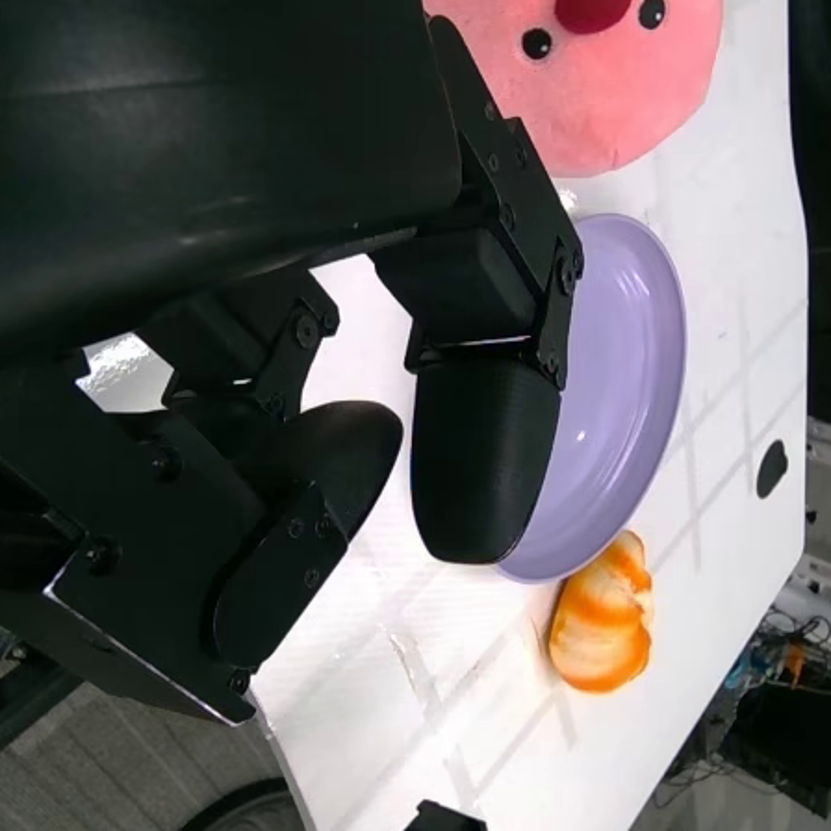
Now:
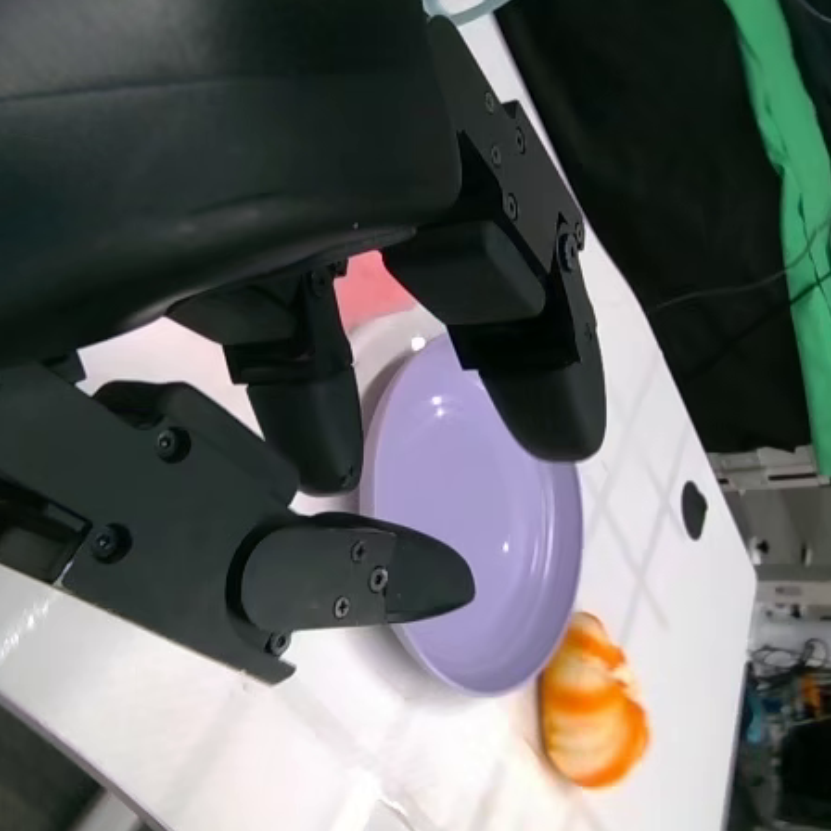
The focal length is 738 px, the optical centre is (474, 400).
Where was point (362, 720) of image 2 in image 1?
[394, 560]
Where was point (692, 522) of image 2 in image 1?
[765, 480]
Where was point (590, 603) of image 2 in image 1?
[640, 525]
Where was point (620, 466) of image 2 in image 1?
[720, 402]
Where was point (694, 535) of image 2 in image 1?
[762, 493]
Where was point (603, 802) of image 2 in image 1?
[582, 703]
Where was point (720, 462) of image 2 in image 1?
[812, 428]
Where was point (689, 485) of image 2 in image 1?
[777, 443]
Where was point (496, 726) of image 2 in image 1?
[511, 605]
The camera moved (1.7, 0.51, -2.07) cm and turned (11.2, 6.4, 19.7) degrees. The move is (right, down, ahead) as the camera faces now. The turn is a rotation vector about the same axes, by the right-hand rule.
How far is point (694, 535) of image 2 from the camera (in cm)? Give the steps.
Match in image 1: (762, 493)
Lens distortion: small
Without the rotation = (762, 493) rotated by (-11.2, -6.4, -19.7) degrees = (718, 546)
Disparity in x = 718 − 694 = 24 px
Pixels from centre = 718 − 474 = 244 px
Depth = (focal length × move right − pixels from centre × move ahead) ÷ disparity = (738 × 1.7 − 244 × (-2.07)) ÷ 24 = (1254.6 − (-505.08)) ÷ 24 = 1759.68 ÷ 24 = 73.3 cm
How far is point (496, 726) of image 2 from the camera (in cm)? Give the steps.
Match in image 1: (511, 605)
Lens distortion: small
Without the rotation = (511, 605) rotated by (-11.2, -6.4, -19.7) degrees = (527, 755)
Disparity in x = 527 − 496 = 31 px
Pixels from centre = 527 − 474 = 53 px
Depth = (focal length × move right − pixels from centre × move ahead) ÷ disparity = (738 × 1.7 − 53 × (-2.07)) ÷ 31 = (1254.6 − (-109.71)) ÷ 31 = 1364.31 ÷ 31 = 44.0 cm
